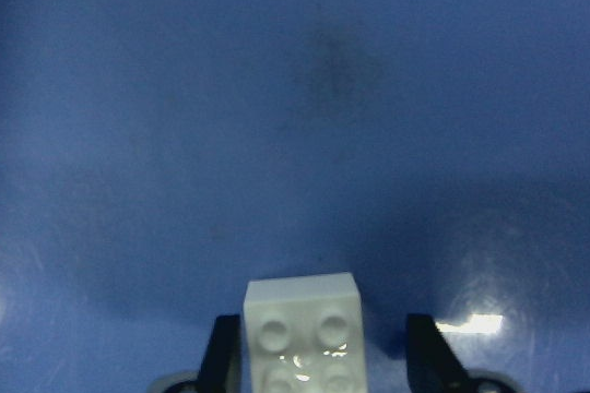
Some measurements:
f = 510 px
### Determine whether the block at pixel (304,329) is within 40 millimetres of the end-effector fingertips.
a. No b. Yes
b

